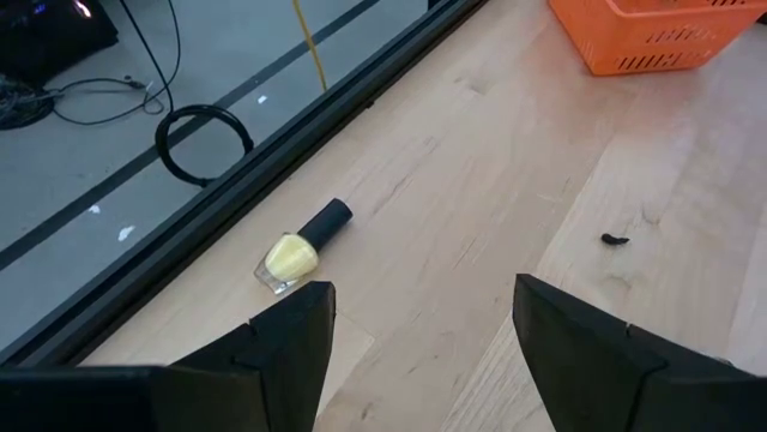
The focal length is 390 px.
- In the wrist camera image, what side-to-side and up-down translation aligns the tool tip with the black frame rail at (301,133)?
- Left 6.7 centimetres / up 2.2 centimetres
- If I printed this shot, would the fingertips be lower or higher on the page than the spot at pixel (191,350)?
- Higher
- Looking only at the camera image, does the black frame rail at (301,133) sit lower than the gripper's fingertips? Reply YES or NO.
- NO
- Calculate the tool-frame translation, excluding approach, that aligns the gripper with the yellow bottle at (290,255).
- Left 6.1 centimetres / down 3.2 centimetres
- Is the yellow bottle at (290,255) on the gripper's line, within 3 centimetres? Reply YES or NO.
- NO
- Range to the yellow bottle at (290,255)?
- 20.5 centimetres
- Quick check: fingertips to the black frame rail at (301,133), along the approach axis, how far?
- 16.1 centimetres
